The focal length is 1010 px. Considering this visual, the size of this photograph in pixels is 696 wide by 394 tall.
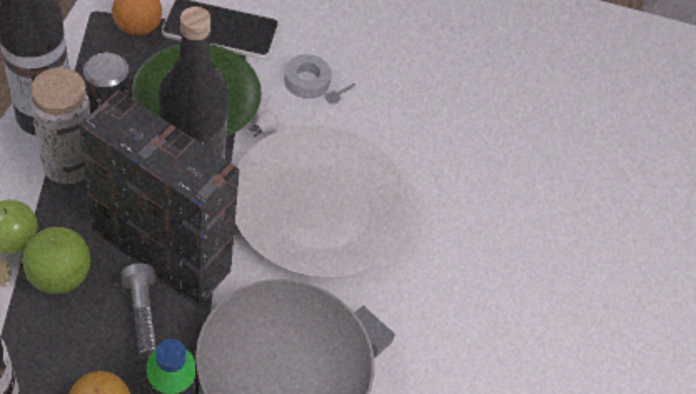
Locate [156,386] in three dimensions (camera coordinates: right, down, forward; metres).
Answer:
(-0.192, 0.190, 1.009)

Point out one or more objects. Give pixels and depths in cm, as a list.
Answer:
- bottle (171,379): 100.0 cm
- plate (321,201): 124.2 cm

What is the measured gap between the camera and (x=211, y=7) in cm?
139.5

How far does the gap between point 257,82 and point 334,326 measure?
1.201 ft

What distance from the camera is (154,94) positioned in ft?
4.25

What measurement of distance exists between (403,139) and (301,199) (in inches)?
6.65

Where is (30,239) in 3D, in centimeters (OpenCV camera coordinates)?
(-35.4, 4.9, 109.9)

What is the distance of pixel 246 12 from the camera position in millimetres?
1398

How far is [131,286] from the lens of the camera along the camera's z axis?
112.0cm

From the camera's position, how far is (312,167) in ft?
4.16

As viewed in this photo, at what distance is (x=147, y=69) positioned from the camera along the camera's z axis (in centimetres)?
130.9

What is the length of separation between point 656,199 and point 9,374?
81.3cm

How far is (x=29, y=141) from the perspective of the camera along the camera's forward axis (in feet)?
4.06

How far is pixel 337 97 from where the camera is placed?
1.34m

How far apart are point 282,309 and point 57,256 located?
256 mm
